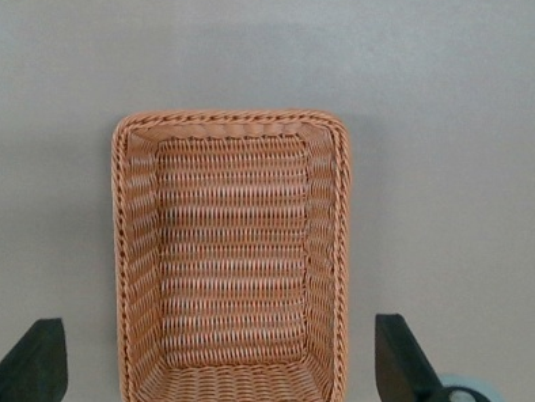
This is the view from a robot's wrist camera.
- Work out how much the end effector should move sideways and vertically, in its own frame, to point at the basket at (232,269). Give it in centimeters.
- 1.2cm left, 14.6cm down.
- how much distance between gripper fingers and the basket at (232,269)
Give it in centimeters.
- 44.9cm.
